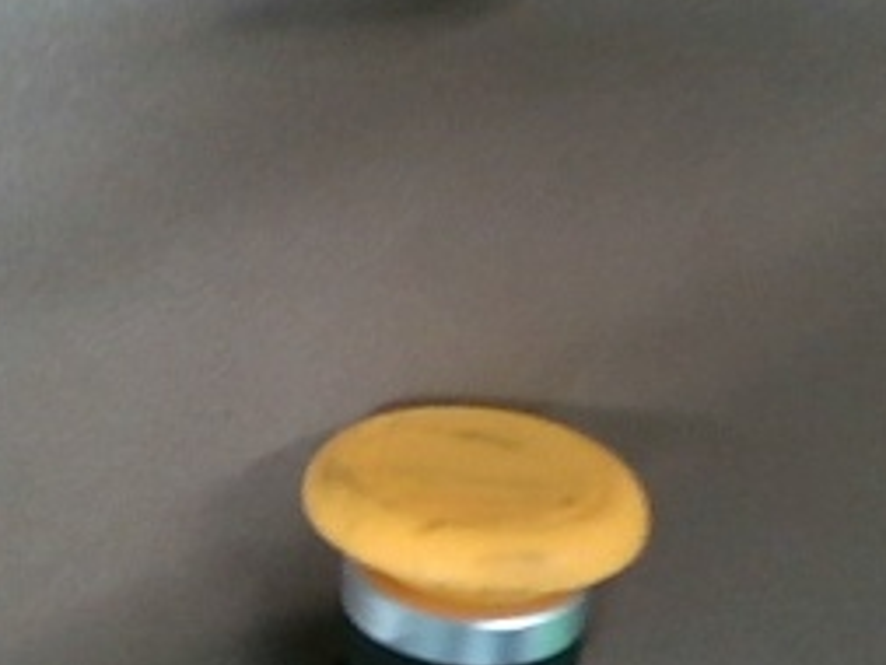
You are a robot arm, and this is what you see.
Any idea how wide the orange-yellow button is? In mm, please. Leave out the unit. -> 36
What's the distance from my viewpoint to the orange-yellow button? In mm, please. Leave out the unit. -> 142
